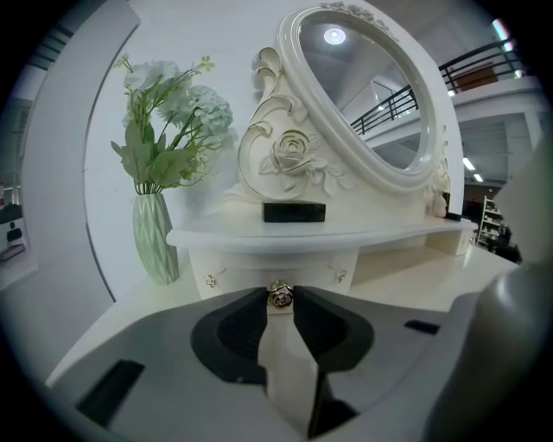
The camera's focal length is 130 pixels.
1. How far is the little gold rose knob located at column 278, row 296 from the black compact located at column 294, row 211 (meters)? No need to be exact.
0.08
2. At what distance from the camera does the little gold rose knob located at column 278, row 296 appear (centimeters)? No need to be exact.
10
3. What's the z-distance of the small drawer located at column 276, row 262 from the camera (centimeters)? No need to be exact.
11
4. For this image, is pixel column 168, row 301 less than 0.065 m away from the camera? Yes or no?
no
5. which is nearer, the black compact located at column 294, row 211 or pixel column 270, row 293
pixel column 270, row 293
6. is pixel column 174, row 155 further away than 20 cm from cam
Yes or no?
no
